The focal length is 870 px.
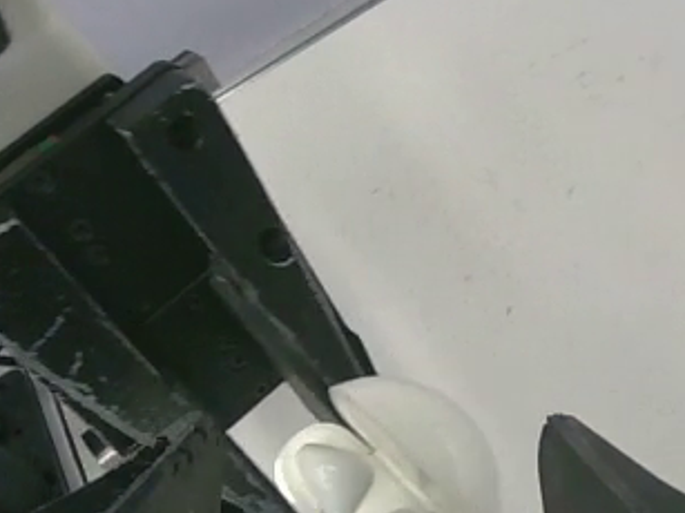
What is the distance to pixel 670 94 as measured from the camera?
0.557 metres

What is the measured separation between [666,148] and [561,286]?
116mm

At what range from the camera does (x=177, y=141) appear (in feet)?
0.639

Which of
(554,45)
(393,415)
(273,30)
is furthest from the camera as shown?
(273,30)

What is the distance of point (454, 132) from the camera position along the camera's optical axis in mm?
596

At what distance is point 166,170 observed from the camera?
193 millimetres

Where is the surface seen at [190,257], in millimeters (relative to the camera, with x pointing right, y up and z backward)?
(-38, -1, -220)

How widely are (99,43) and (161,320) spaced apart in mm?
540

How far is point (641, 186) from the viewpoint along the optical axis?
1.727 ft

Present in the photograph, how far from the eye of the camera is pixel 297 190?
2.000 ft

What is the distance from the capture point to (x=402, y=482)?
0.591 ft

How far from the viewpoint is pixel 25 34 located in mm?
193

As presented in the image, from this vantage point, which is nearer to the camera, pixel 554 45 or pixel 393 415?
pixel 393 415

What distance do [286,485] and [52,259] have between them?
70 millimetres

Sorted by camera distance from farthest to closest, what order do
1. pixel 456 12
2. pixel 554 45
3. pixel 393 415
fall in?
pixel 456 12 → pixel 554 45 → pixel 393 415

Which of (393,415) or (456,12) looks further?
(456,12)

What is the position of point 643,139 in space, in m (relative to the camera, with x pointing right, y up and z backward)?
(0.190, 0.073, -0.544)

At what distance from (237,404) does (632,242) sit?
0.336 metres

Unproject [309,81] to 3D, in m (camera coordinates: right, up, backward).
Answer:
(-0.024, 0.130, -0.666)

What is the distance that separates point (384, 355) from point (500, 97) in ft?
0.672

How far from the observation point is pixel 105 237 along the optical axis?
0.678 ft

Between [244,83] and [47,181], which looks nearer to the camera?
[47,181]

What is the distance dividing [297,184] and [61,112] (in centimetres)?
41.4
